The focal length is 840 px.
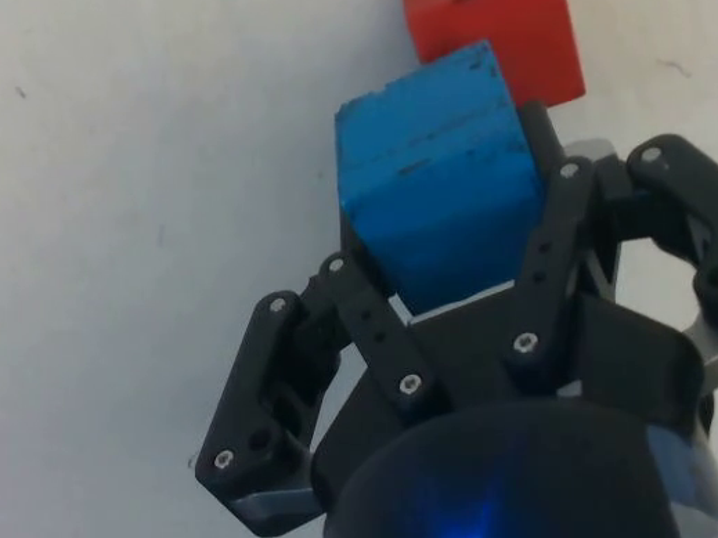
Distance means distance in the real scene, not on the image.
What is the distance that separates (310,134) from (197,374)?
0.16m

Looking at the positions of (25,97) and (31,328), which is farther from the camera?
(31,328)

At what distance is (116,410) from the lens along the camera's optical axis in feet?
1.55

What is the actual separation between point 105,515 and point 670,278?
37.4 centimetres

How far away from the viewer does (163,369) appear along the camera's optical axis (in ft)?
1.48

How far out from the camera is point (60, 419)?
0.48m

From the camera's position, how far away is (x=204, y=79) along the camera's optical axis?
1.107 feet

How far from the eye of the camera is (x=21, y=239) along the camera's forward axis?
391 millimetres

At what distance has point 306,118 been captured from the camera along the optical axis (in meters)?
0.35

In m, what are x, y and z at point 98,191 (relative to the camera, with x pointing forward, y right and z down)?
(0.373, -0.115, -0.034)

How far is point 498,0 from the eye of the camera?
0.872ft

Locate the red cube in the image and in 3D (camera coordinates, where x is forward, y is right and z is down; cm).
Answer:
(495, 18), at (27.0, 4.3, -7.9)

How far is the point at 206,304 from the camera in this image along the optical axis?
0.42 m

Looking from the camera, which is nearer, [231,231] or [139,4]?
[139,4]

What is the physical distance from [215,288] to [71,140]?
0.322 feet

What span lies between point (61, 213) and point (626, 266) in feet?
0.86

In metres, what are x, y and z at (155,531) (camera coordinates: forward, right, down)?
(0.555, -0.135, 0.174)

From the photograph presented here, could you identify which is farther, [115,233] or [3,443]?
[3,443]
